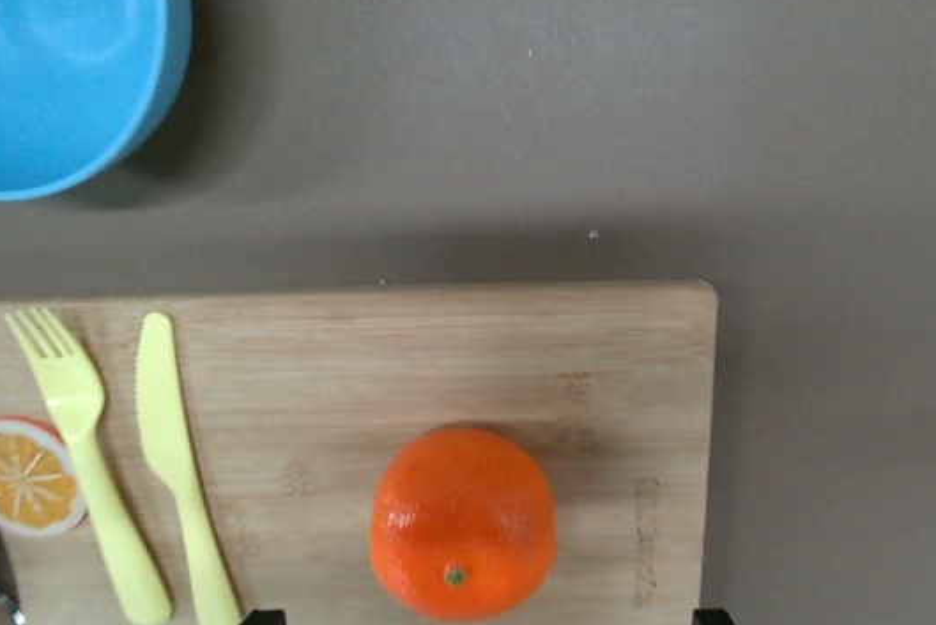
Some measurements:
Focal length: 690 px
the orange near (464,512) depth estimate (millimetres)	247
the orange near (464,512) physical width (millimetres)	70
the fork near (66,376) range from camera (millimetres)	285
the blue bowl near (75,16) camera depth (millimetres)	251
